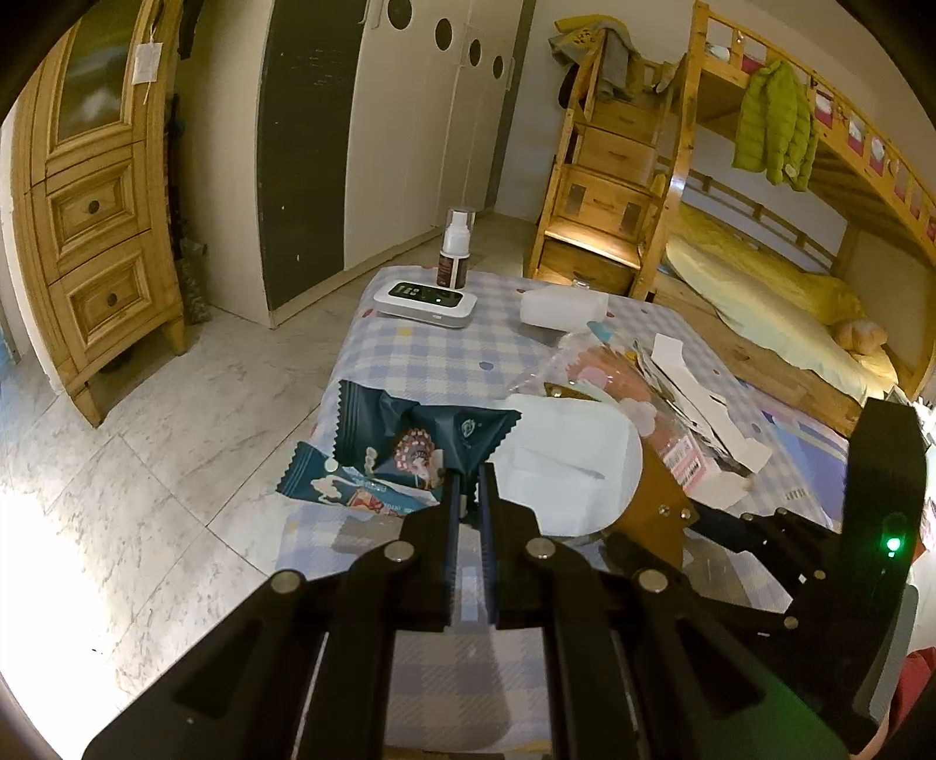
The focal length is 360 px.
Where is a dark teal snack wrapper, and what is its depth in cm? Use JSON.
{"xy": [401, 442], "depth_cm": 12.9}
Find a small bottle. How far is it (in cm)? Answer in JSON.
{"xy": [453, 257], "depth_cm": 36.8}
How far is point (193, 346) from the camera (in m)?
0.89
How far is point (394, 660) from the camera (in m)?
0.12
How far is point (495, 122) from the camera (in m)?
1.85
